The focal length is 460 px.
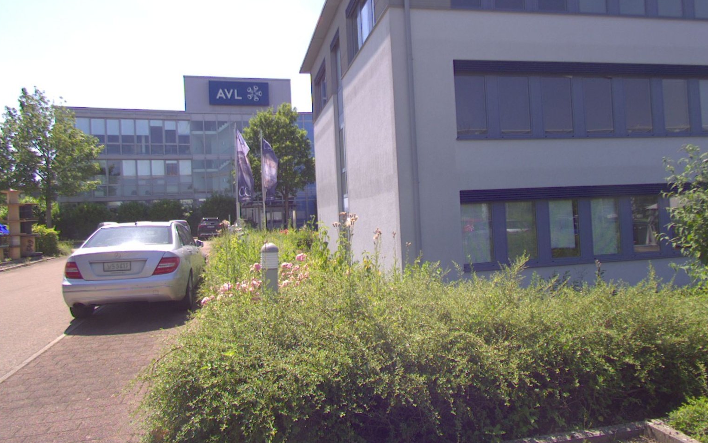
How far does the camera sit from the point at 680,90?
13.5 meters

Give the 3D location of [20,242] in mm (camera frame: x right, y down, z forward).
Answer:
(-14265, 892, 19233)

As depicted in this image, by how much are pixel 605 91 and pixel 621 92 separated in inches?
16.6

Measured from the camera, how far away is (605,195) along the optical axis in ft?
41.4

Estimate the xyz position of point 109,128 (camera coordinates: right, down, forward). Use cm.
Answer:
(-2178, -806, 4003)

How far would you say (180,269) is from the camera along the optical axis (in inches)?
269

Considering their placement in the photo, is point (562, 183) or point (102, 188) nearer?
point (562, 183)

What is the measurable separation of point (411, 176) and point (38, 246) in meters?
18.9

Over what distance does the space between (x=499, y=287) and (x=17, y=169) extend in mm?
33386

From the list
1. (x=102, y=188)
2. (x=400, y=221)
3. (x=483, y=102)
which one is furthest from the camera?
(x=102, y=188)

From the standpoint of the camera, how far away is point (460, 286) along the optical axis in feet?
37.6

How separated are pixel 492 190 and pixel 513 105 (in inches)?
91.8

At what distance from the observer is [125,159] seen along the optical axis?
132 feet

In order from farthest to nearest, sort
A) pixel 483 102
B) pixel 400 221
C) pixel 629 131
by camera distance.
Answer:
pixel 629 131
pixel 483 102
pixel 400 221

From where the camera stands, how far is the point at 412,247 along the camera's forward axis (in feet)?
36.7

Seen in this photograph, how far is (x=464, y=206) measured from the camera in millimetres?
11743

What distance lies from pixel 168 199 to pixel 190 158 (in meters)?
4.14

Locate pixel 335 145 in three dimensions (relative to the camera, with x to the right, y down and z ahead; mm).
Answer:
(-768, -2966, 18573)

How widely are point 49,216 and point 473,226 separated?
30861 mm

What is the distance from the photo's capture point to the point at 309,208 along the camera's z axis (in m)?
45.8

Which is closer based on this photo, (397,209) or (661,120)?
(397,209)

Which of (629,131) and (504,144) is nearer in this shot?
(504,144)

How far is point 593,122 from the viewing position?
41.6ft
